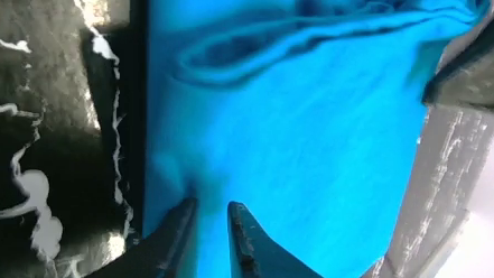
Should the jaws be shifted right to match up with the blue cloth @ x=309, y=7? yes
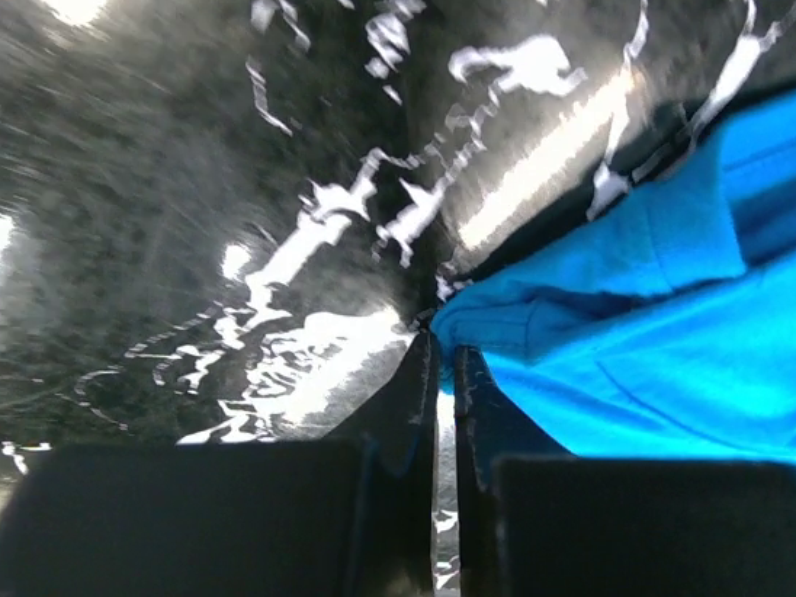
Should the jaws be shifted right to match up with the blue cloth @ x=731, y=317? yes
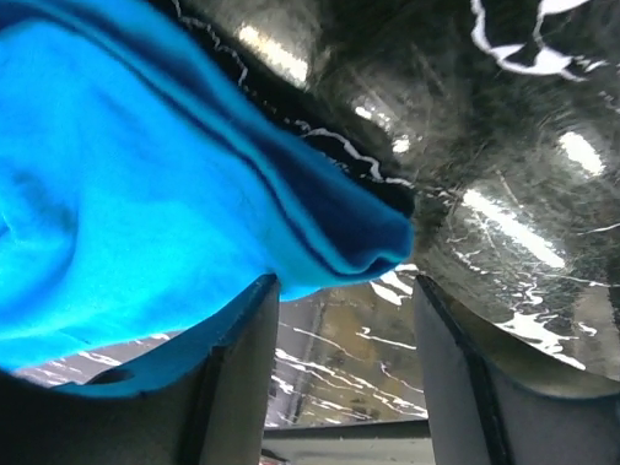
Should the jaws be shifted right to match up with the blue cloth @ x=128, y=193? no
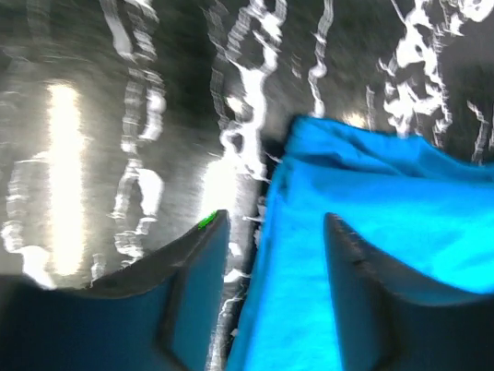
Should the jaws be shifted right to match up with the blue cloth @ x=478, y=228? yes
